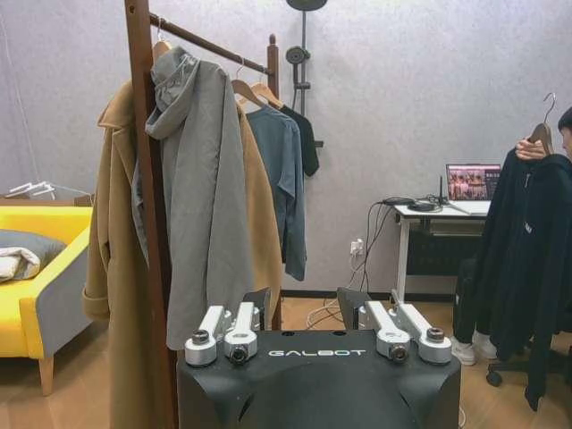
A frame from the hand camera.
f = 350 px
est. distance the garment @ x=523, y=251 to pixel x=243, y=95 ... 1.07 m
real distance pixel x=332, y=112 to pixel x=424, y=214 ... 0.92 m
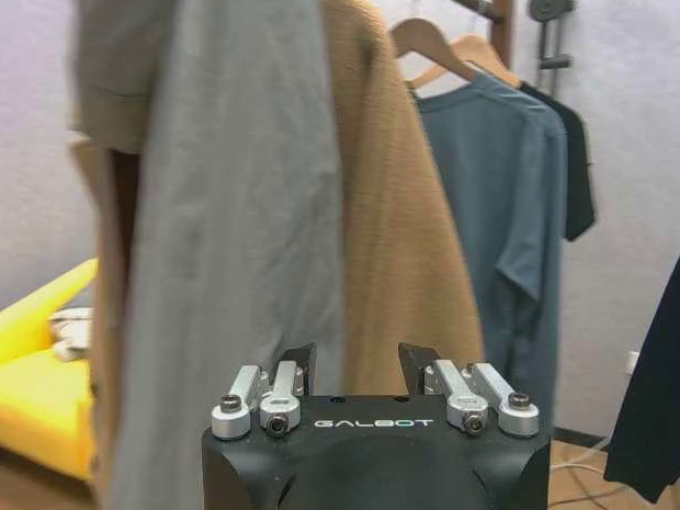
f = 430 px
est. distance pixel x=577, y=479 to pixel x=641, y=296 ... 0.71 m
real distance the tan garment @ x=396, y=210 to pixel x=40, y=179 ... 2.03 m
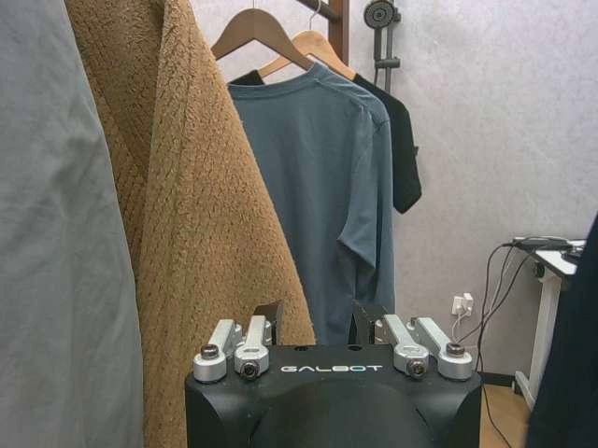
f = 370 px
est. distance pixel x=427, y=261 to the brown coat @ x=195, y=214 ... 1.70 m
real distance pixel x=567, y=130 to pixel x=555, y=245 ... 0.51 m
